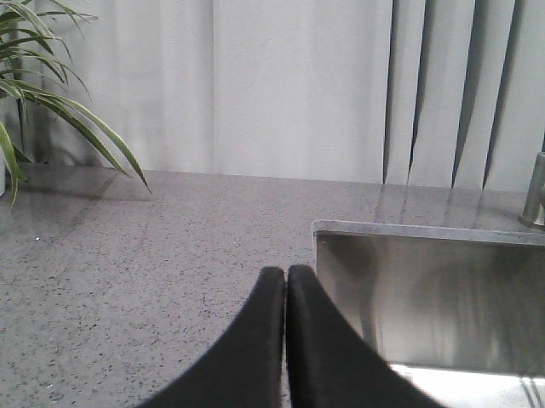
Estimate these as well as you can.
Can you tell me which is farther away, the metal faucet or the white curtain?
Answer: The white curtain.
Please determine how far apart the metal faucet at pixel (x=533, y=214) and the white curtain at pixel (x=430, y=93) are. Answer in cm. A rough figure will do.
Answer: Roughly 22 centimetres.
